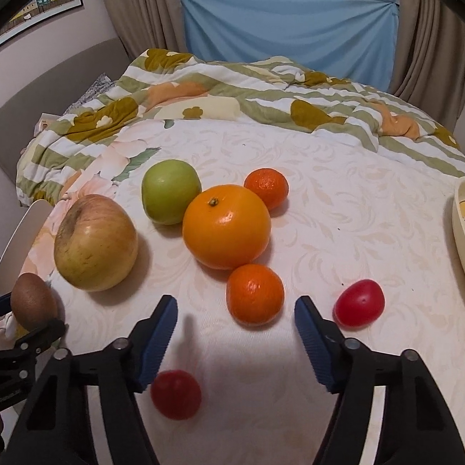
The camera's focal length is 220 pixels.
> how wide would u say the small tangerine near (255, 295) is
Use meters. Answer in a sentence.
Width-wise, the small tangerine near (255, 295) comes in at 0.034 meters.
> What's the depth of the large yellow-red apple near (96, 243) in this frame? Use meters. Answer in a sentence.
Looking through the camera, the large yellow-red apple near (96, 243) is about 0.118 meters away.
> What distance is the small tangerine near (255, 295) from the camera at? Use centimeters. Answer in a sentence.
The z-distance from the camera to the small tangerine near (255, 295) is 11.7 centimeters.
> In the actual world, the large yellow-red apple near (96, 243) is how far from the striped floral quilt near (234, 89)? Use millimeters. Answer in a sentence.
Measured in 3D, the distance from the large yellow-red apple near (96, 243) to the striped floral quilt near (234, 89) is 800 millimeters.
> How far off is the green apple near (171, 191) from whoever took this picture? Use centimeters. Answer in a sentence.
The distance between the lens and the green apple near (171, 191) is 15.0 centimeters.
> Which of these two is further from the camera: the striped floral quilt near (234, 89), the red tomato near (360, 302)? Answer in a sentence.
Of the striped floral quilt near (234, 89) and the red tomato near (360, 302), the camera is farther from the striped floral quilt.
